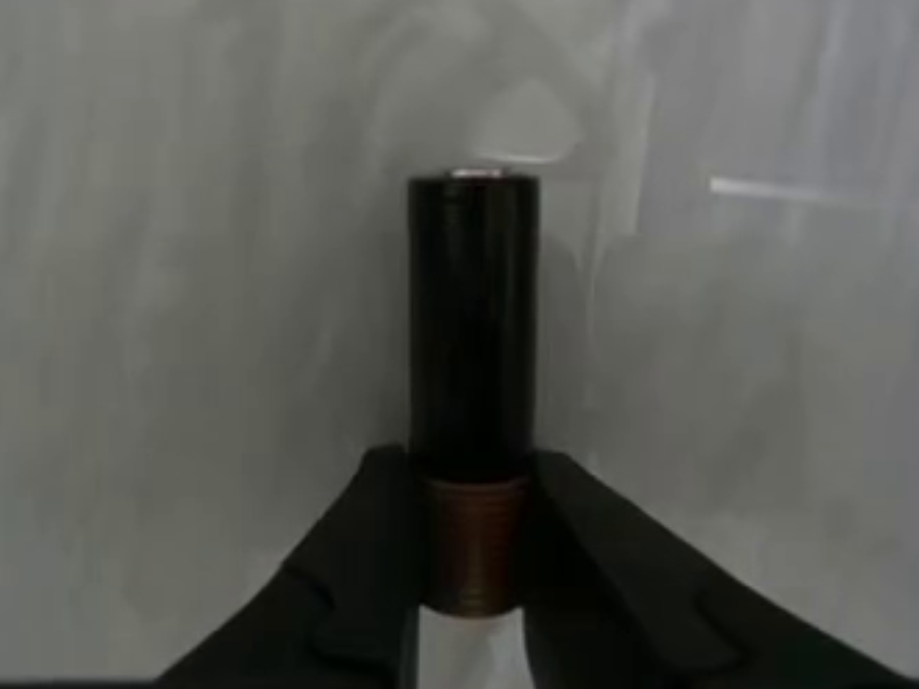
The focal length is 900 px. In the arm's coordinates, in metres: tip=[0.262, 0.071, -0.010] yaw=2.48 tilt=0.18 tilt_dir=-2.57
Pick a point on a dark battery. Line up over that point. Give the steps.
Dark battery: pixel (473, 318)
Spot straight below the gripper: (463, 495)
Gap right in the image: about -0.003 m
Gap up in the image: about 0.025 m
Image right, in the arm's axes = (cos(yaw), sin(yaw)) = (cos(2.48), sin(2.48)) = (-0.789, 0.614)
Image up, in the arm's axes = (-sin(yaw), cos(yaw)) = (-0.614, -0.789)
Move = gap right * image right + gap up * image up = -0.003 * (-0.789, 0.614) + 0.025 * (-0.614, -0.789) = (-0.013, -0.022) m
Goal = tip + move = (0.262, 0.071) + (-0.013, -0.022) = (0.249, 0.049) m
Distance to move = sqrt((-0.013)^2 + (-0.022)^2) = 0.026 m
Lined up to begin with (within 0.02 m)? 0.026 >= 0.02, so no
